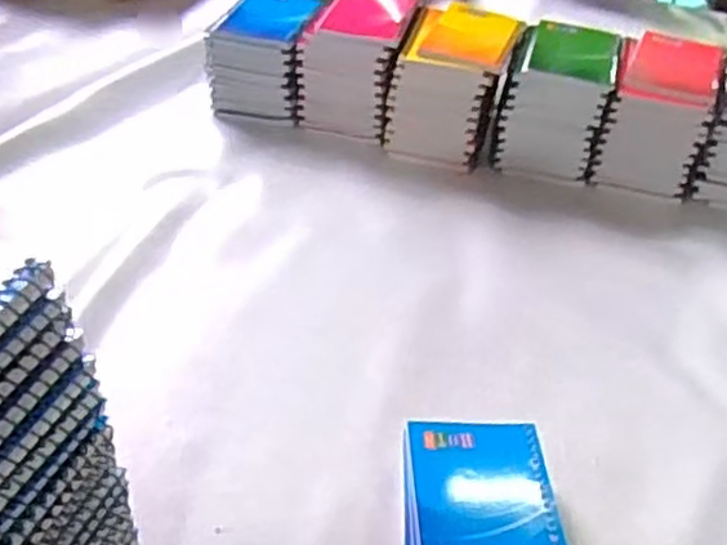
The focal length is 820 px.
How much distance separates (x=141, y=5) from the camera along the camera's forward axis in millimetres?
1007

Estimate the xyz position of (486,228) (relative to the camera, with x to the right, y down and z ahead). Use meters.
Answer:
(0.108, -0.038, 0.716)

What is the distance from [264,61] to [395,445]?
0.44 meters

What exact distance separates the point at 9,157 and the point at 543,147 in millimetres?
495

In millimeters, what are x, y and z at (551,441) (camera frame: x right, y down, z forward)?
(125, 113, 545)

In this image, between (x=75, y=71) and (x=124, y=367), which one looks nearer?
(x=124, y=367)

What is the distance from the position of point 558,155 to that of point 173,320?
15.99 inches

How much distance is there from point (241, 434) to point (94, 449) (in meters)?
0.21

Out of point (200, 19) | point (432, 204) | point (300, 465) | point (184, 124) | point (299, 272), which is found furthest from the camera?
point (200, 19)

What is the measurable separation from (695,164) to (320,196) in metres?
0.35

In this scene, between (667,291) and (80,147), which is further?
(80,147)

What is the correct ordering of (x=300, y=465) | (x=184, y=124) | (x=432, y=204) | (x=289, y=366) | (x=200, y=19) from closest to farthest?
1. (x=300, y=465)
2. (x=289, y=366)
3. (x=432, y=204)
4. (x=184, y=124)
5. (x=200, y=19)

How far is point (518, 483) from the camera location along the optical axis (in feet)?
1.55

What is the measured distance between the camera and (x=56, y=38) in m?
0.95

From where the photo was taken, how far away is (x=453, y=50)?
0.77m

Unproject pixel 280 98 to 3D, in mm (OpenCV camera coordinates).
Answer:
(-83, -173, 816)

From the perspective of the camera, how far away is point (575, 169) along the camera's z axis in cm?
78.7

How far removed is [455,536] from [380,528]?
5.1 centimetres

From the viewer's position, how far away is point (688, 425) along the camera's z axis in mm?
567

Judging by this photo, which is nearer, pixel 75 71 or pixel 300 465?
pixel 300 465

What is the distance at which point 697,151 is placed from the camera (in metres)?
0.75

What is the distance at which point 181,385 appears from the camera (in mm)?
546

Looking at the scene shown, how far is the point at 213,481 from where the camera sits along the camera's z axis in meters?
0.50
